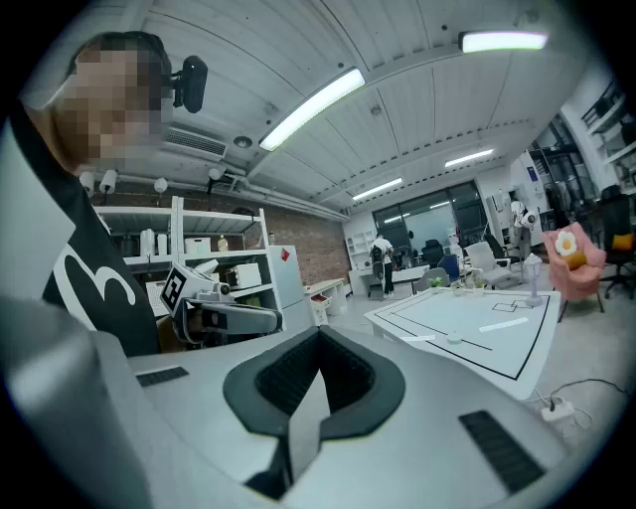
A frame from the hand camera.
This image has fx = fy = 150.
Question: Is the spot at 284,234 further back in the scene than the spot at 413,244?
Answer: no

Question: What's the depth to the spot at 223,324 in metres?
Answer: 0.15

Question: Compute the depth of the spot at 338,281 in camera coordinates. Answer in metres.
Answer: 3.26

